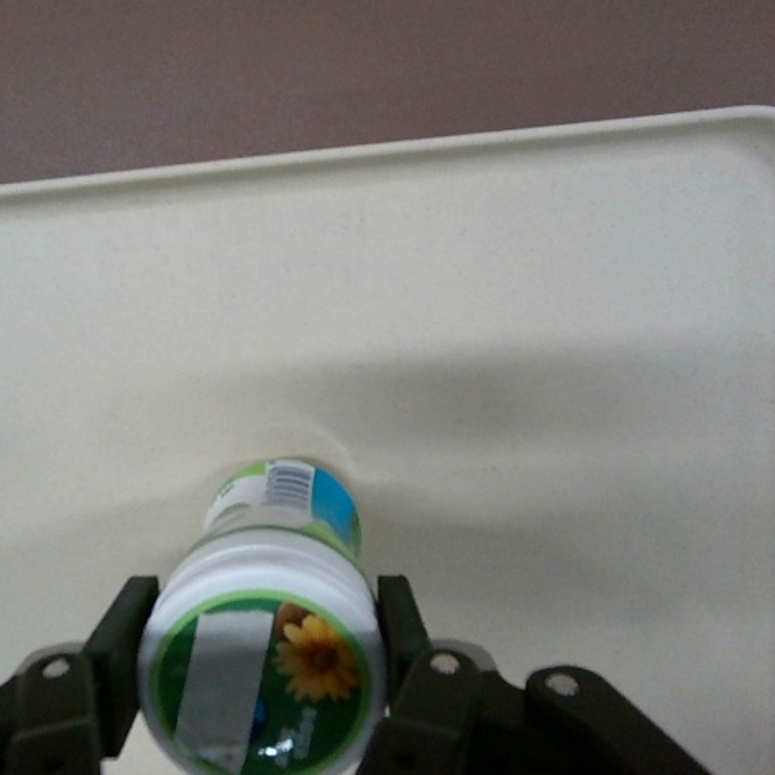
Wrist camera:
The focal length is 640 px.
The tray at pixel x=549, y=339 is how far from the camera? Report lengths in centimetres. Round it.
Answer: It's roughly 21 cm from the lens.
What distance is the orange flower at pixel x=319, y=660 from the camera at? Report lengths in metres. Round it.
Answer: The orange flower at pixel x=319, y=660 sits about 0.13 m away.
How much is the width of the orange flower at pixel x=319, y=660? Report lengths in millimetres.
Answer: Best guess: 14 mm.
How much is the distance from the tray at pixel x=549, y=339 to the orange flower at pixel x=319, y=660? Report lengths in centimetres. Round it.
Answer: Close to 13 cm.
